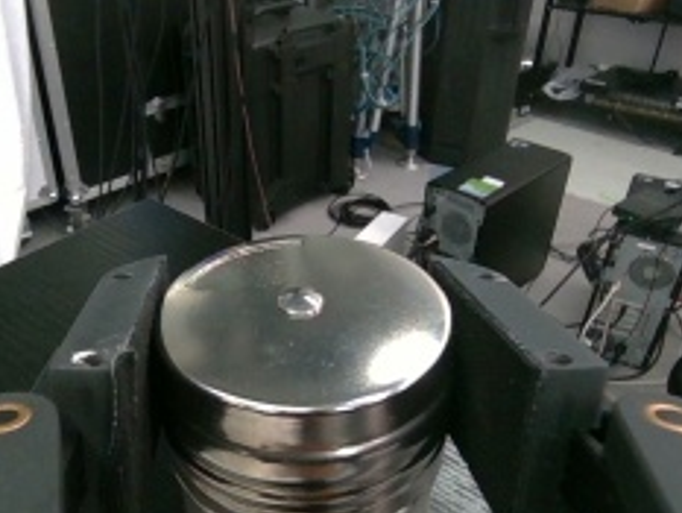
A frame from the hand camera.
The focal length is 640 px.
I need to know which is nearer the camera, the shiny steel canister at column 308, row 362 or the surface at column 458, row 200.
The nearer one is the shiny steel canister at column 308, row 362.
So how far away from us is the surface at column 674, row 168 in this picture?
The depth is 8.3ft.
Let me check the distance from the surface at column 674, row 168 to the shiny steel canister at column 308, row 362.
It comes to 9.0ft.
